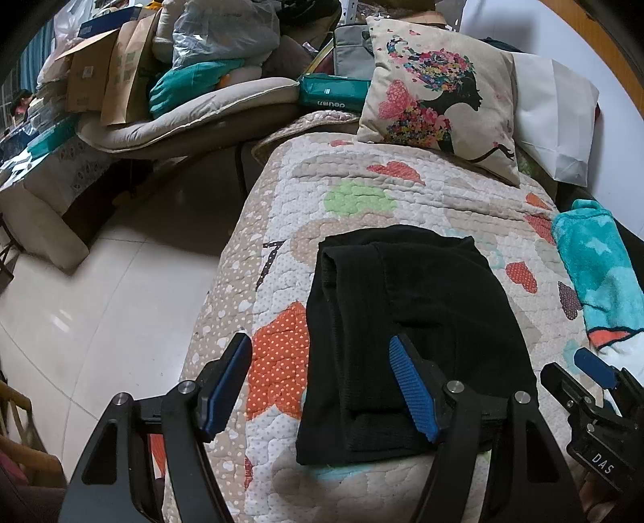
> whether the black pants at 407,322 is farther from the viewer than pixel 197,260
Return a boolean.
false
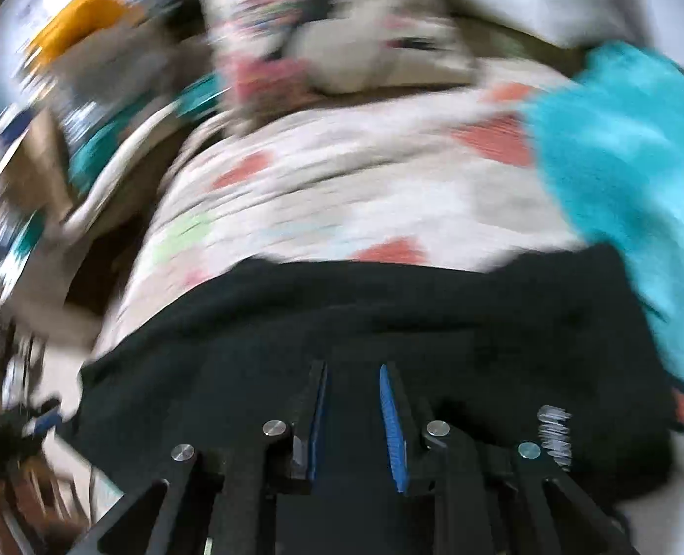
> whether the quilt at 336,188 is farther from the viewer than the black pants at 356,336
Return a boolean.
true
